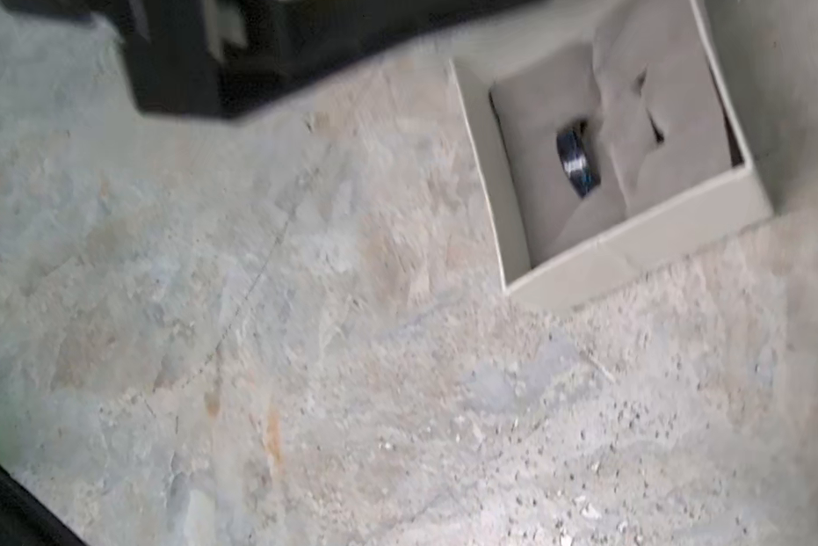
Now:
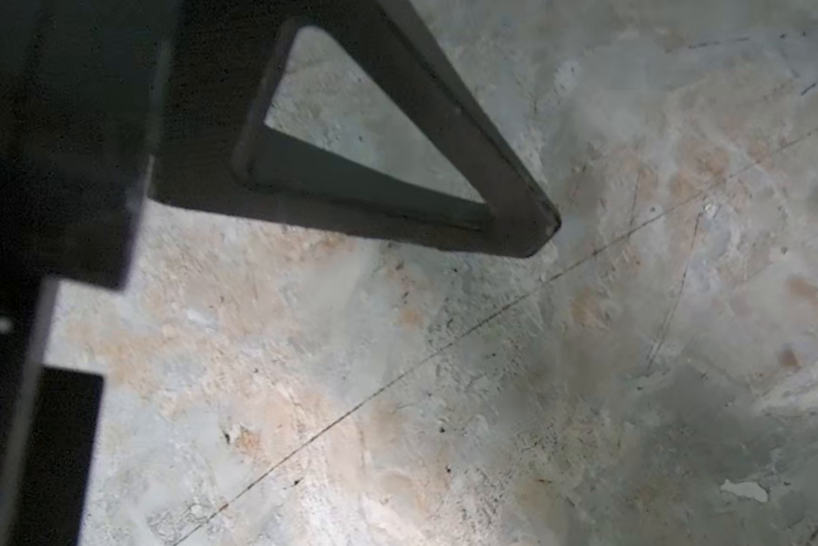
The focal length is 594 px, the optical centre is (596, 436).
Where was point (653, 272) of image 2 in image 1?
out of view
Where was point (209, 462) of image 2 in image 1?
[301, 147]
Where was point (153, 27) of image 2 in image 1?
moved
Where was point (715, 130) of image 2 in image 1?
out of view
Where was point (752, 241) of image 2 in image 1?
out of view
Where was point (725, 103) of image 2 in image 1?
out of view
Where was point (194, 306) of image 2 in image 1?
hidden
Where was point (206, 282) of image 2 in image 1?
hidden
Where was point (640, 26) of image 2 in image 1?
out of view
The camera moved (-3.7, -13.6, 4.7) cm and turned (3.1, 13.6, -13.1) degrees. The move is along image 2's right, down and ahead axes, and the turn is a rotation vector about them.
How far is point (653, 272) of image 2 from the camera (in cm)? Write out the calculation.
Match in image 1: out of view, so can't triangulate
Estimated depth ≈ 16.0 cm
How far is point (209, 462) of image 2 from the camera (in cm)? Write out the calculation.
Match in image 1: (301, 147)
Lens distortion: small, but non-square pixels can throw off triangulation
Estimated depth ≈ 17.1 cm
